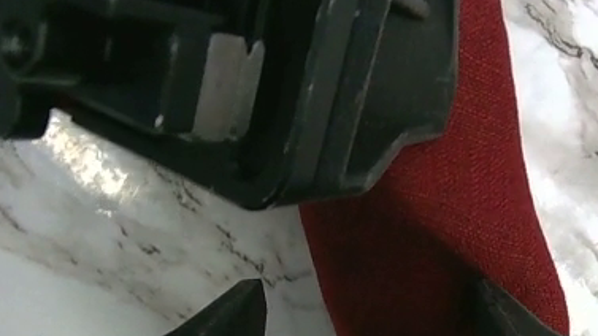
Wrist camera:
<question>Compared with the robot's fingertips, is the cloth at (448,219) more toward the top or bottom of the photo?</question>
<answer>top</answer>
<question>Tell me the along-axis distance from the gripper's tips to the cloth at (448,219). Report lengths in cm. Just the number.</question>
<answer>1.2</answer>
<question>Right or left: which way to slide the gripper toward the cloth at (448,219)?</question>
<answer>right</answer>
